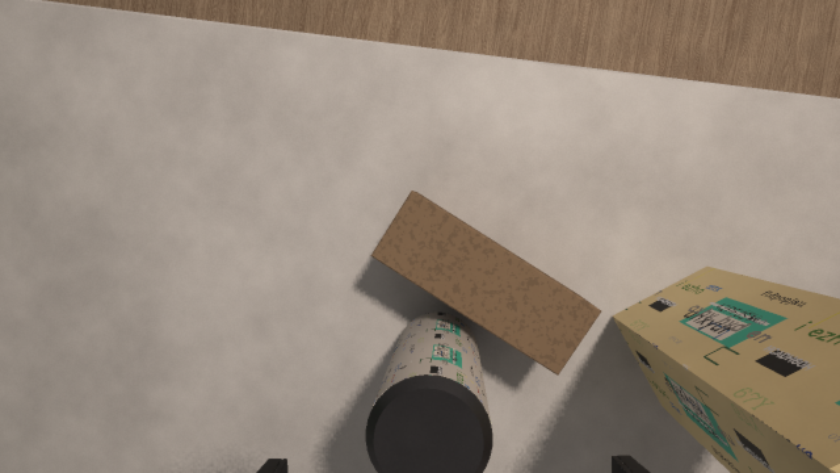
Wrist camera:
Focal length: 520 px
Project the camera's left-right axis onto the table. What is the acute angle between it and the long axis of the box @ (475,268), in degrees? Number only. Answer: 32
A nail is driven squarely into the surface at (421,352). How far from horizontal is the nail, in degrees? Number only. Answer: 0
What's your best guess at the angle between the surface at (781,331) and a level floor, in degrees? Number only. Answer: 90
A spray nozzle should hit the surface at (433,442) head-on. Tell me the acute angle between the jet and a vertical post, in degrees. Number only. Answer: 0
